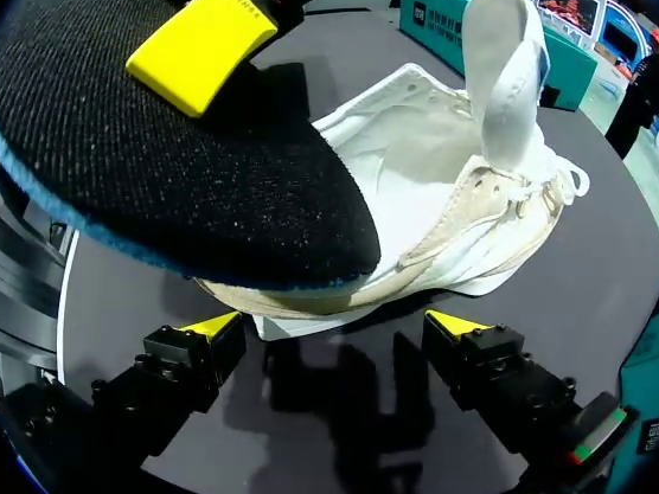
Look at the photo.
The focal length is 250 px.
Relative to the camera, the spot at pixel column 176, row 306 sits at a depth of 175 millimetres.
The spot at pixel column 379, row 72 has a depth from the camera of 307 millimetres.
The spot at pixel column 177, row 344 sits 62 millimetres from the camera.
